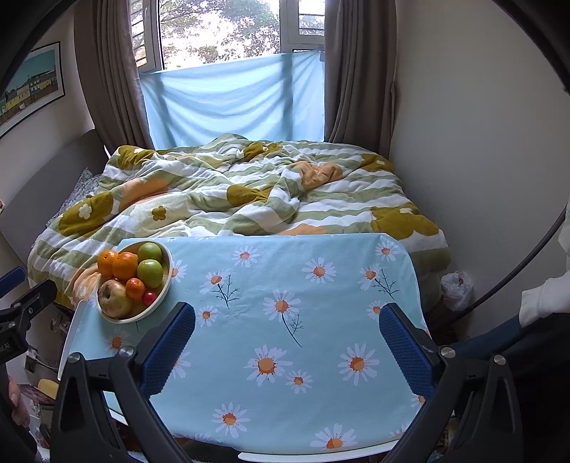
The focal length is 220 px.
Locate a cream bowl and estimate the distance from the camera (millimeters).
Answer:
(164, 292), 331 millimeters

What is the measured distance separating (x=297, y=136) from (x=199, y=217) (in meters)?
1.052

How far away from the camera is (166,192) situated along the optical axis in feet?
2.921

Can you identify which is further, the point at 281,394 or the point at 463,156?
the point at 463,156

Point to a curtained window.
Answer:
(228, 32)

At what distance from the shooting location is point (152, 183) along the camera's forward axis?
33.42 inches

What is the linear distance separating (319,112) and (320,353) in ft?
5.029

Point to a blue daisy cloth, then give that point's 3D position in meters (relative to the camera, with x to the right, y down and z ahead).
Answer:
(285, 285), at (-0.001, 0.073, 0.382)

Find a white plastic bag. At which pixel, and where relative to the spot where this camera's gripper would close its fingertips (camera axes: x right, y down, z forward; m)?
(457, 289), offset (0.643, 0.133, 0.491)

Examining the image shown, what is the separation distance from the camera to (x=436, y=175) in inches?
31.19

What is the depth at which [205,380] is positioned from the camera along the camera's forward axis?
0.866 ft

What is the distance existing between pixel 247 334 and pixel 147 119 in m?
1.614

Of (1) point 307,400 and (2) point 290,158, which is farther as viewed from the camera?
(2) point 290,158

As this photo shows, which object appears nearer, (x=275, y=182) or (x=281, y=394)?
(x=281, y=394)

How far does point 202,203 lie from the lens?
819 millimetres

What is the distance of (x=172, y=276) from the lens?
396 millimetres

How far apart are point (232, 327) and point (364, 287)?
0.239 m

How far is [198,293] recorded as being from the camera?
1.215 ft

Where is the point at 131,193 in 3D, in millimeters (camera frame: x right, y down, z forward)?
(-707, -228, 803)

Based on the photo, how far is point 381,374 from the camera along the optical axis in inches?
10.33

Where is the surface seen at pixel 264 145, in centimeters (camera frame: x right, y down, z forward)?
(-12.5, -58.6, 120.6)
